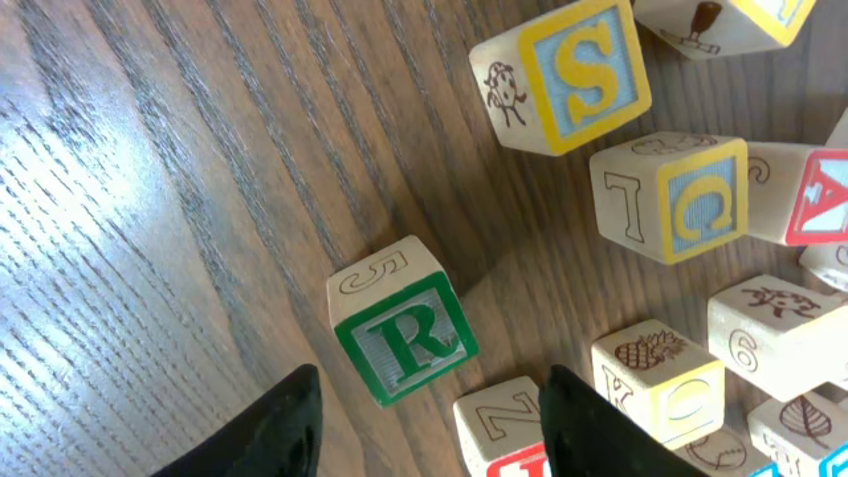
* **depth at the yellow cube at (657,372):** 13.8 cm
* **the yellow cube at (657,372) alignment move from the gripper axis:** Right: 7.5 cm, then down: 2.8 cm
